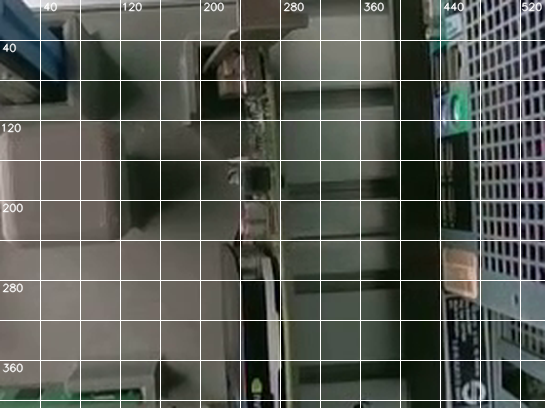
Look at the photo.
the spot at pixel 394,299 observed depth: 33 centimeters
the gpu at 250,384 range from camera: 24 centimeters
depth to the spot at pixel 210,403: 32 centimeters
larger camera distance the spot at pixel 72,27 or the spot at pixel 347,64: the spot at pixel 347,64
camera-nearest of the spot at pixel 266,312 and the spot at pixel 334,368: the spot at pixel 266,312
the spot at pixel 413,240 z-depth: 31 centimeters
